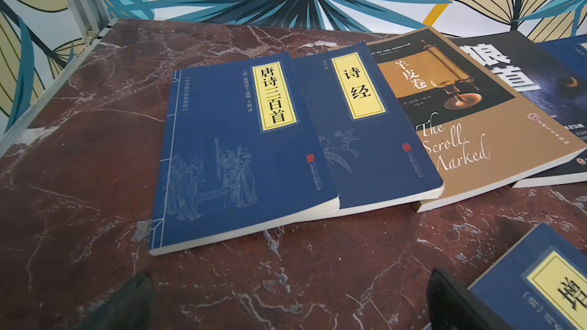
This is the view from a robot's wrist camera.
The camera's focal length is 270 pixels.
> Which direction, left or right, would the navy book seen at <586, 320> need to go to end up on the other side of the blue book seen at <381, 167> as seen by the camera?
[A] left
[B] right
[A]
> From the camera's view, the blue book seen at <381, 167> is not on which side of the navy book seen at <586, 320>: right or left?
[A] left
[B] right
[B]
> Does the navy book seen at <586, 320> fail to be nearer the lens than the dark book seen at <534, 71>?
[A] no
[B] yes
[A]
